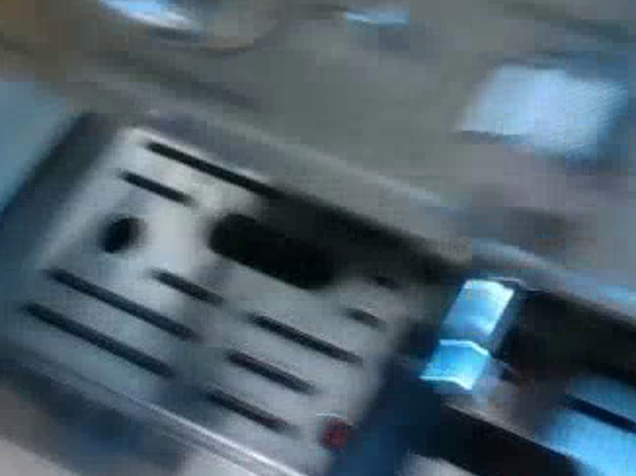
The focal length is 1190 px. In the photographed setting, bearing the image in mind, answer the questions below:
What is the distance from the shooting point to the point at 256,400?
1.286ft

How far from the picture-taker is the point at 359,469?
282 mm

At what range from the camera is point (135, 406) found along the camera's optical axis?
1.306 feet

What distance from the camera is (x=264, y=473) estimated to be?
0.379 metres

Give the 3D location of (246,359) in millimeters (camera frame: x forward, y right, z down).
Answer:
(402, -24, 41)

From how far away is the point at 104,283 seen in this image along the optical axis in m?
0.424

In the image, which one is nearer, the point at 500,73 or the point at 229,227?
the point at 500,73

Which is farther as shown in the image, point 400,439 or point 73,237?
point 73,237

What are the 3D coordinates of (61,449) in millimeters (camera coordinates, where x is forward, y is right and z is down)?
(423, -91, 75)

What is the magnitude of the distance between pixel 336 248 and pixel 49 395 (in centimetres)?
11.1

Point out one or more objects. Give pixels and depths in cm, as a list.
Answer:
- drip tray [196,307]: 41.4 cm

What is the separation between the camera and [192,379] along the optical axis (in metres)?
0.400

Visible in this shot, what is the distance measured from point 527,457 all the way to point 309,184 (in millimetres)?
180

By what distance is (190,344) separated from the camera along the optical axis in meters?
0.407

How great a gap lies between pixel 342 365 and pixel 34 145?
164 millimetres

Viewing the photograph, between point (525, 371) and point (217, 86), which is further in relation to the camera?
point (525, 371)

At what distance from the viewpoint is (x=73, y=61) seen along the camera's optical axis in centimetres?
23.4

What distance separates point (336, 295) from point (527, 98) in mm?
238
